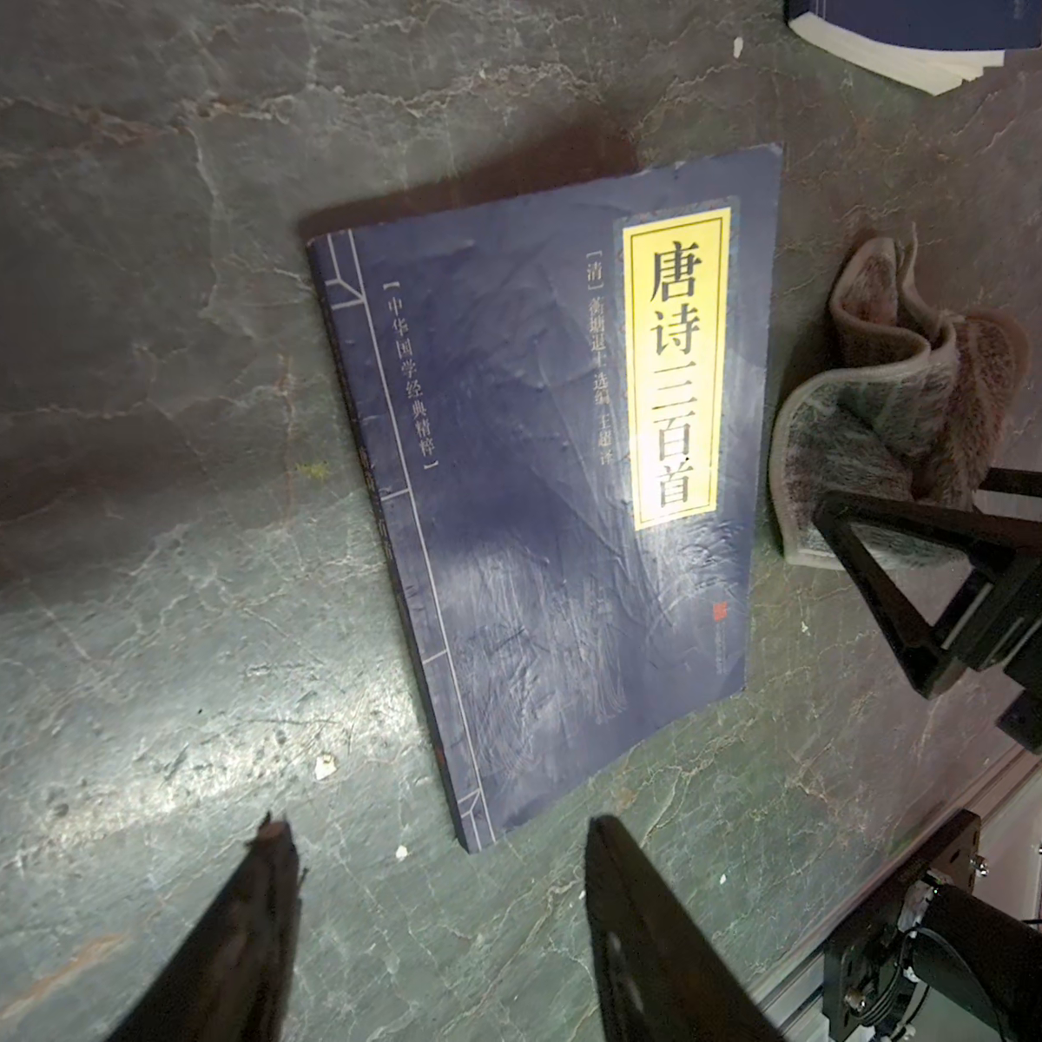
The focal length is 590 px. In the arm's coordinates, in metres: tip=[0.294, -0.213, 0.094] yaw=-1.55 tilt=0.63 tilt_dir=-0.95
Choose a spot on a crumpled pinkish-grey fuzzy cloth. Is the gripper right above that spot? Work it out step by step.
Crumpled pinkish-grey fuzzy cloth: pixel (895, 397)
Spot straight below the gripper: (291, 673)
Gap right in the image ≈ 0.258 m
Gap up in the image ≈ 0.077 m
Image right, in the arm's axes = (cos(yaw), sin(yaw)) = (cos(-1.55), sin(-1.55)) = (0.021, -1.000)
Image up, in the arm's axes = (-sin(yaw), cos(yaw)) = (1.000, 0.021)
Move = gap right × image right + gap up × image up = 0.258 × (0.021, -1.000) + 0.077 × (1.000, 0.021) = (0.082, -0.256) m
Target = tip + move = (0.294, -0.213) + (0.082, -0.256) = (0.376, -0.469) m
Length of the move = √(0.082² + (-0.256)²) = 0.269 m
Lined up (within 0.02 m)? 0.269 ≥ 0.02, so no
